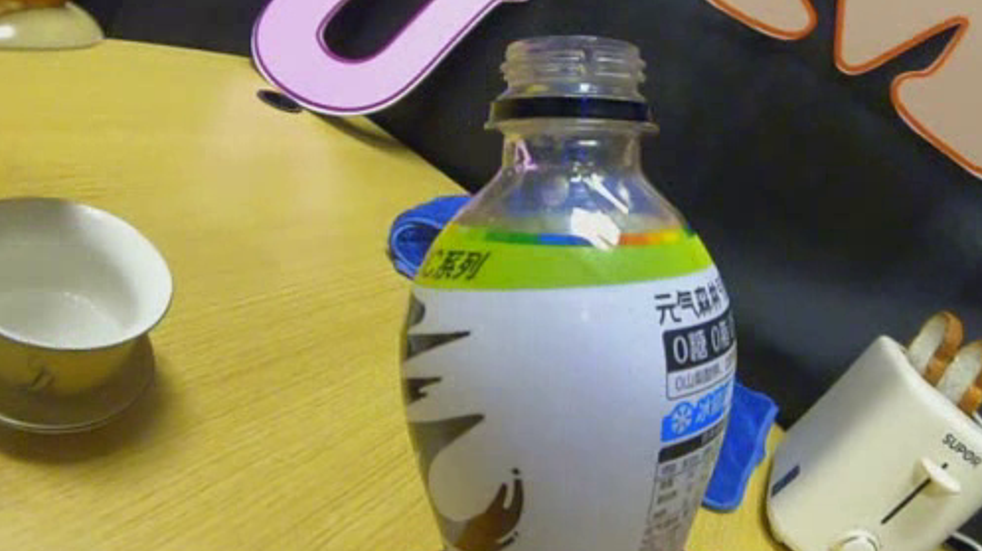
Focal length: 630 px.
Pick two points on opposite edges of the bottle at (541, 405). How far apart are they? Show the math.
Physical span ≈ 5.4 cm
Edge pixels: (409, 422), (731, 382)
Span in pixels = √((731 − 409)² + (422 − 382)²) = 324 px
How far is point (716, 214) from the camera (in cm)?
67.6
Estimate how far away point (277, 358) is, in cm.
30.7
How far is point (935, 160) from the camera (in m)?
0.567
